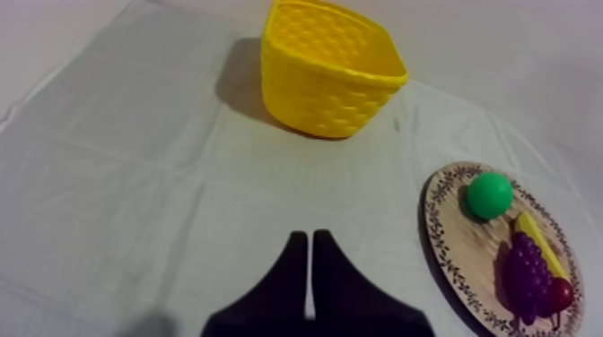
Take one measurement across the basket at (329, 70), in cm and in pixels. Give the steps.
Physical span ≈ 17.2 cm
Opposite edges: (261, 49), (395, 93)
Span in pixels = √((395 - 261)² + (93 - 49)²) = 141 px
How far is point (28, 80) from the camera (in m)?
0.371
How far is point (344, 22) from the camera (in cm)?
54.7
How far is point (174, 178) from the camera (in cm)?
34.6
